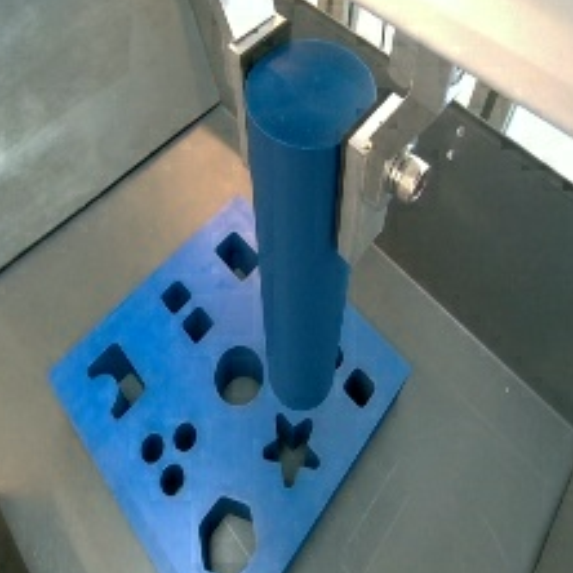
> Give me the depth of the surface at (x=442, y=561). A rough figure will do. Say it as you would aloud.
Thirty-four centimetres.
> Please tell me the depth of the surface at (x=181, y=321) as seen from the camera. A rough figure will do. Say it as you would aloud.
Thirty-seven centimetres.
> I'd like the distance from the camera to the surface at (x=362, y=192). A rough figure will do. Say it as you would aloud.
Eleven centimetres.
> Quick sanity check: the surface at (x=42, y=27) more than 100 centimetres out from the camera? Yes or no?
No.
